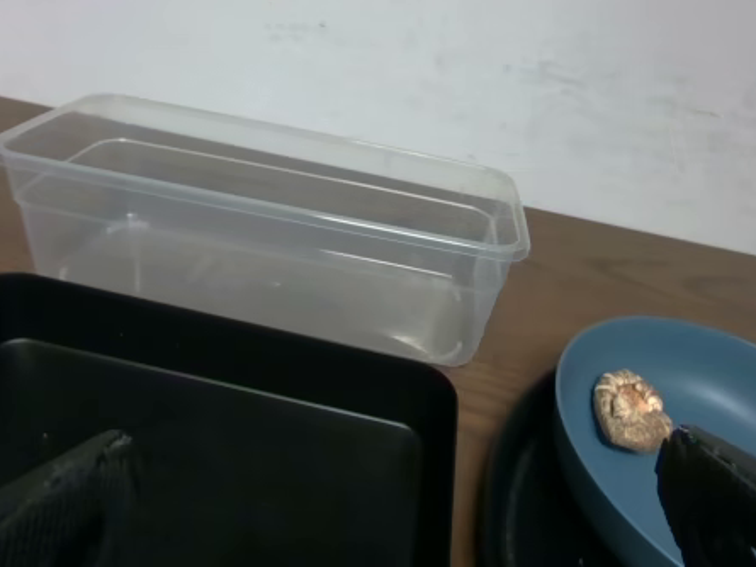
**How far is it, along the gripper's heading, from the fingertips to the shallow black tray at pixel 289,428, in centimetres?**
15.7

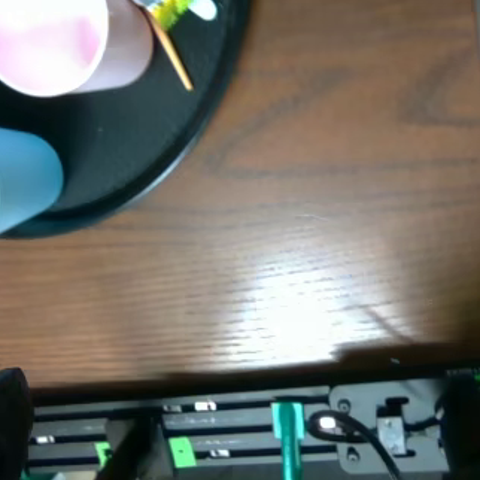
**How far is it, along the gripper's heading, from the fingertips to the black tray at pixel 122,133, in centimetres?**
26.1

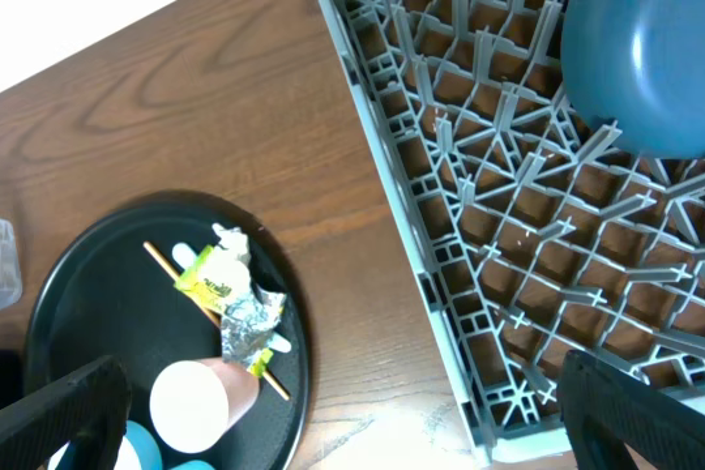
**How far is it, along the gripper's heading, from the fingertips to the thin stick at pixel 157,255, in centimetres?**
35.3

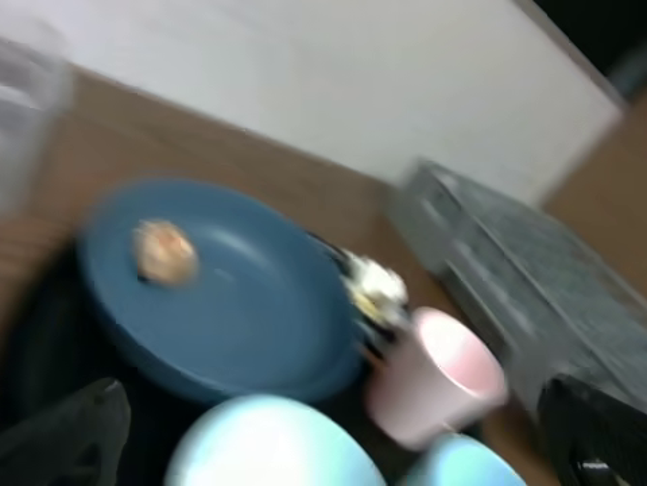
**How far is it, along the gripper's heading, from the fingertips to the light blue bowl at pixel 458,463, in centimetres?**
8.9

